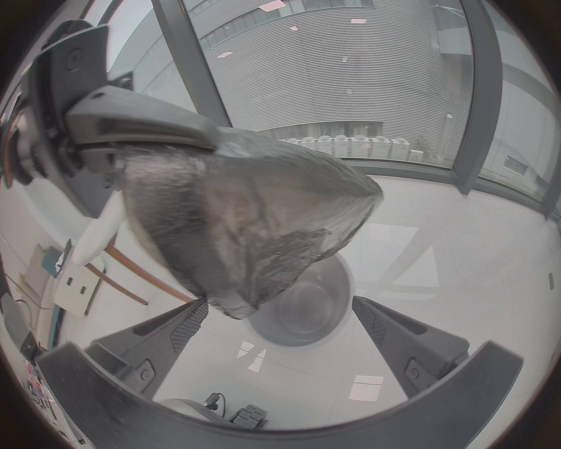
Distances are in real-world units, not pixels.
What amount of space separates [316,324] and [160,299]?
2.492 feet

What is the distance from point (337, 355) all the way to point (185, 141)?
539 millimetres

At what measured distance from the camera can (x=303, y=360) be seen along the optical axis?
35.3cm

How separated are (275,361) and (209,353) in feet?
0.808

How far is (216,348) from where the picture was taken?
0.423 m

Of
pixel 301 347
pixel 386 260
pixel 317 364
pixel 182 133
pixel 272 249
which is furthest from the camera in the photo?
pixel 386 260

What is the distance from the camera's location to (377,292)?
417 millimetres

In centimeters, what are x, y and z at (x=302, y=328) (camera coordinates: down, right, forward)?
(31.9, 7.1, 41.7)

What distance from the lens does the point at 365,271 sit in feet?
1.557

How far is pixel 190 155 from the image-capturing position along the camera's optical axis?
2.20 inches

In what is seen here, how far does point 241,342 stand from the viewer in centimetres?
42.7

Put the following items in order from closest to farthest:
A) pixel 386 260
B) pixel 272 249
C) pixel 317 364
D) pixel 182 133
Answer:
pixel 182 133 < pixel 272 249 < pixel 317 364 < pixel 386 260

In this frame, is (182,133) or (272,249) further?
(272,249)

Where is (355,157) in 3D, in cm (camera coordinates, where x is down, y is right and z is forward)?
(-36.6, 39.8, 71.0)

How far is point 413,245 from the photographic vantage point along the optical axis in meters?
0.471

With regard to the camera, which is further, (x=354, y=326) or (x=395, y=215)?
(x=395, y=215)

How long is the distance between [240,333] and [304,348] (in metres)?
0.349

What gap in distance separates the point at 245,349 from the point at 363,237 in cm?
59.1

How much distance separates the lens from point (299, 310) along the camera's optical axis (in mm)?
449

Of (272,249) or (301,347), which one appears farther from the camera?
(301,347)

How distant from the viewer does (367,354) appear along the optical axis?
313 mm

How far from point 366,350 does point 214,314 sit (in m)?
0.541

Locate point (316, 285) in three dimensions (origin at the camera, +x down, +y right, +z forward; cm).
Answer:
(19.5, 12.0, 47.5)
